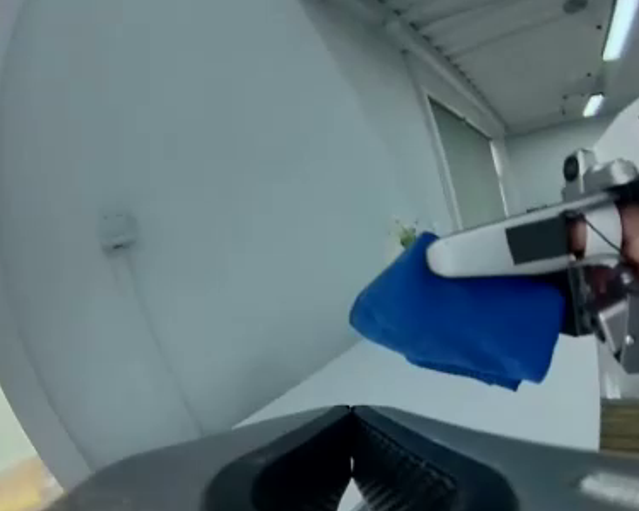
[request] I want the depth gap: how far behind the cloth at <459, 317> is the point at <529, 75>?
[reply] Around 7 ft.
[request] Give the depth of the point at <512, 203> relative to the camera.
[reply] Around 13 ft.
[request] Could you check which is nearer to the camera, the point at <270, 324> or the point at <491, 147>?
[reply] The point at <270, 324>.
